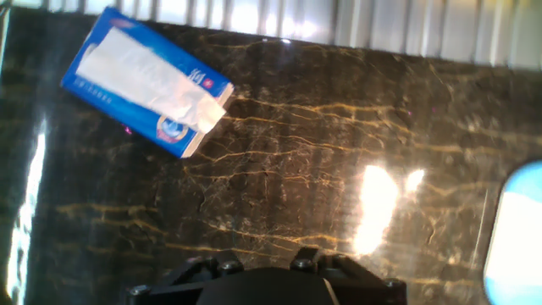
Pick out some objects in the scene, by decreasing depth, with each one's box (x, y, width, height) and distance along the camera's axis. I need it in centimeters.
1. blue and white object: [484, 161, 58, 144], 41.6 cm
2. blue tissue pack: [61, 8, 173, 150], 38.0 cm
3. blue and white object: [61, 8, 172, 150], 36.9 cm

